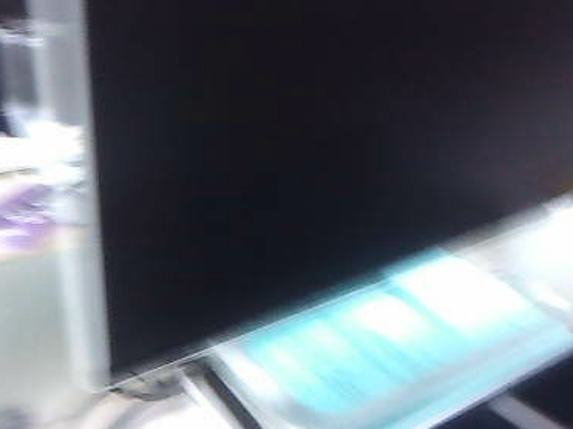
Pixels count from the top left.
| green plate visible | No |
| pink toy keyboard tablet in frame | No |
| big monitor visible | Yes |
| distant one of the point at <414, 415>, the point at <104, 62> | The point at <414, 415> |
